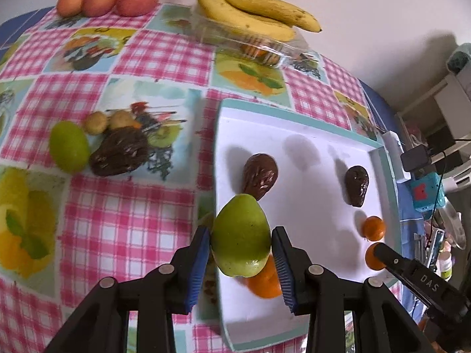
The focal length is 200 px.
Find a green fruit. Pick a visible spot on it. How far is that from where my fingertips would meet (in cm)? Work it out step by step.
Where the fingertips would meet: at (238, 230), depth ≈ 13.1 cm
Green fruit: at (241, 242), depth ≈ 10.4 cm
Ahead = object depth − fingertip depth = 10.4 − 13.1 = -2.7 cm
Right of the fingertips ≈ 0.2 cm
Down from the fingertips ≈ 0.0 cm
Distance = √(ahead² + right² + down²) = √((-2.7)² + 0.2² + 0.0²) = 2.7 cm
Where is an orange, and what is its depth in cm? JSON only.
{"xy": [373, 228], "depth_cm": 22.5}
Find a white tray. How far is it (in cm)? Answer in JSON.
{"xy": [313, 152], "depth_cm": 25.4}
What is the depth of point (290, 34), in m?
0.26
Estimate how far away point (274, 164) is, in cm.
18.3
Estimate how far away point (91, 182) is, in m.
0.15
